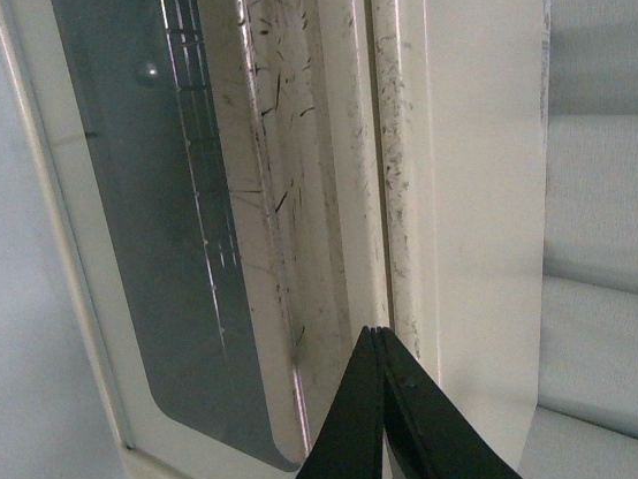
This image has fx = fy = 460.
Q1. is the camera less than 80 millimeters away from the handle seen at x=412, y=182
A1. No.

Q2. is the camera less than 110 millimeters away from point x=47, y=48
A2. No.

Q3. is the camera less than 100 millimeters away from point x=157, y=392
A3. No.

